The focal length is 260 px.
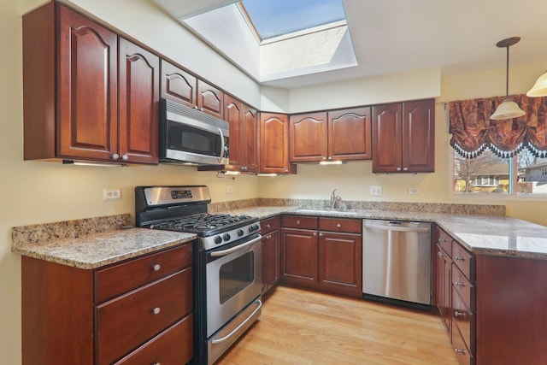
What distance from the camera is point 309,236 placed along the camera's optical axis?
10.00 ft

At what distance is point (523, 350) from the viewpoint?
52.8 inches

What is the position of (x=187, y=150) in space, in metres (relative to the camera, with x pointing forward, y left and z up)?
(2.08, 0.69, 0.25)

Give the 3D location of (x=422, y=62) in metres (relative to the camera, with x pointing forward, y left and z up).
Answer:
(2.68, -1.54, 1.23)

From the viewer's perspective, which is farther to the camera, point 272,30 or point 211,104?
point 272,30

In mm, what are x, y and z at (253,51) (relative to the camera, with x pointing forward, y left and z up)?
(3018, 233, 1519)

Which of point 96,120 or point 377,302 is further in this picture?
point 377,302

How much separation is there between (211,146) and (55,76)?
1175 millimetres

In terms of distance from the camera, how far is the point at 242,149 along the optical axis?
296cm

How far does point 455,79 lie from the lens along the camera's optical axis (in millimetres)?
2977

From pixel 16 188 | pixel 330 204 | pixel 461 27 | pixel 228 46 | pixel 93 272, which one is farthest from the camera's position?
pixel 330 204

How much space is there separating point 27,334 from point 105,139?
1.15m

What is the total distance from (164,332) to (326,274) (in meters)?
1.92

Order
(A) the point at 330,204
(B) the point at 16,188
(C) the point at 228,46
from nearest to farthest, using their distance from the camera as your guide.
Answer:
(B) the point at 16,188
(C) the point at 228,46
(A) the point at 330,204

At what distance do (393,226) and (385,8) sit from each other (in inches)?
75.8

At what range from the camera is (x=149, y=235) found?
67.5 inches

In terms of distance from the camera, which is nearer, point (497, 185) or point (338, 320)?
point (338, 320)

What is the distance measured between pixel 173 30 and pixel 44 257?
68.9 inches

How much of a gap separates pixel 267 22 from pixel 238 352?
10.6ft

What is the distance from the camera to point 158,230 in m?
1.90

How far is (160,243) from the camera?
1515mm

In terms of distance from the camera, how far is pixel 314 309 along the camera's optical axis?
263 centimetres

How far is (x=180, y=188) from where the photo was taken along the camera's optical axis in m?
2.43
